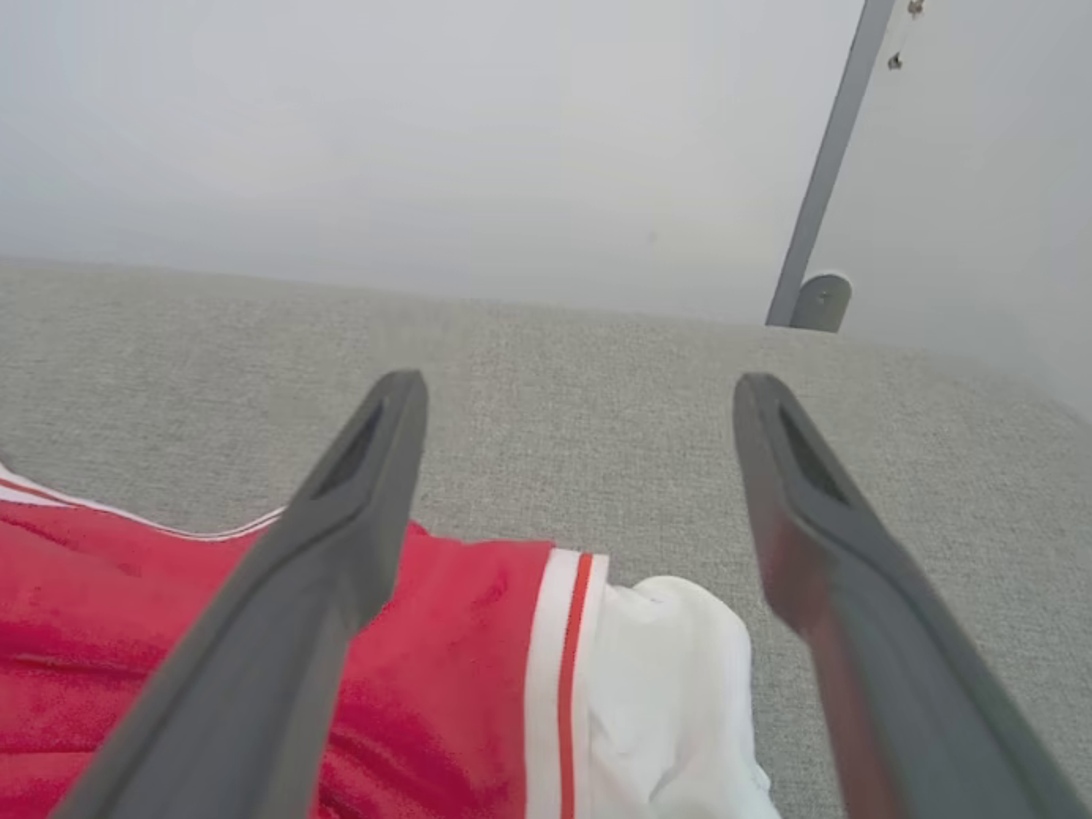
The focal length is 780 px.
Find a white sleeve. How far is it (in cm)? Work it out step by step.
Pixel: (673, 775)
Opposite edges: (590, 710), (750, 701)
Size in the image = sqrt((750 - 590)^2 + (710 - 701)^2) = 160 px
Real size ≈ 4.2 cm
Depth = focal length * real size / size in the image = 780 * 4.2 / 160 = 20.5 cm
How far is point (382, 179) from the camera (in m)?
0.536
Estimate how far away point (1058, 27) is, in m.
0.518
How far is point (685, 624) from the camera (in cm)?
22.2
